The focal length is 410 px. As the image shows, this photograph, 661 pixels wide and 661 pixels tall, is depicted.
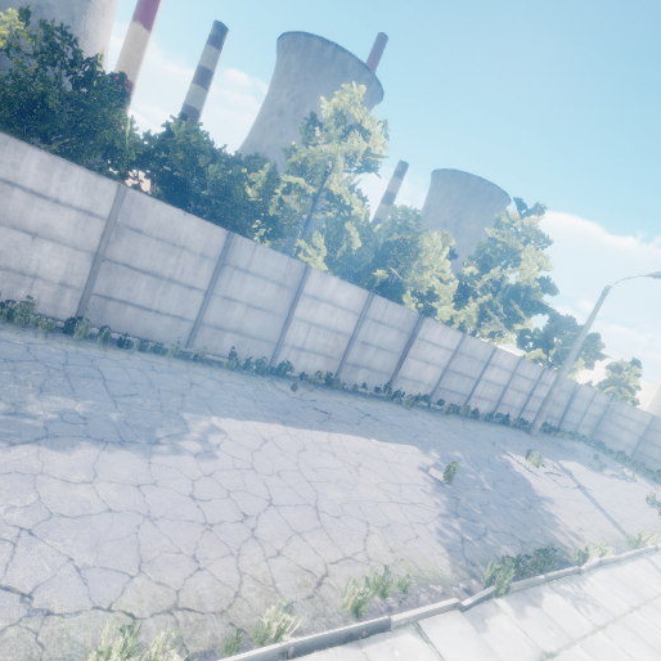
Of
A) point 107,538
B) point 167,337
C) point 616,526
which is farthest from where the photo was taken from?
point 616,526

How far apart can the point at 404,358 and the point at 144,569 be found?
13.9 metres

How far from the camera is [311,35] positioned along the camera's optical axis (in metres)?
79.3

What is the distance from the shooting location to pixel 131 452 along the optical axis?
6431 mm

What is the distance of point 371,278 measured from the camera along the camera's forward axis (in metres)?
22.4

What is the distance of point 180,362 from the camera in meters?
11.2

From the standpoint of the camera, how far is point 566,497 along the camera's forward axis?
13.8 metres

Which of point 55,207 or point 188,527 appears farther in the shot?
point 55,207

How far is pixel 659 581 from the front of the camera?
9.97 meters

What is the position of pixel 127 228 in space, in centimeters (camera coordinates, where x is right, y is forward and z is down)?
(-509, 1051, -257)

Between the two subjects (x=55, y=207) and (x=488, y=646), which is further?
(x=55, y=207)

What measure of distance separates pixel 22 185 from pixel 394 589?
1083 centimetres

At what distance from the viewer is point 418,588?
6.03 meters

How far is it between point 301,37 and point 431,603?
315 ft

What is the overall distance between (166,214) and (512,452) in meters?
15.4

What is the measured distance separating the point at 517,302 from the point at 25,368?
68.0 feet

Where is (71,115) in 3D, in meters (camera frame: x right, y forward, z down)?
(-8.93, 14.53, -7.44)

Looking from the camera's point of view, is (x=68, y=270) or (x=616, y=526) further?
(x=616, y=526)

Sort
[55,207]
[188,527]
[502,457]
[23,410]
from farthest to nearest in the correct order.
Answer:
[502,457] → [55,207] → [23,410] → [188,527]

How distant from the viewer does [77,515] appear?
190 inches

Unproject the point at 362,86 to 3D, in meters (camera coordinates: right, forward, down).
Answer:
(1.21, 15.80, -9.24)

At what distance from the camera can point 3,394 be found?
6.54 m

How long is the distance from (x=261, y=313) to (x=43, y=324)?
582 cm
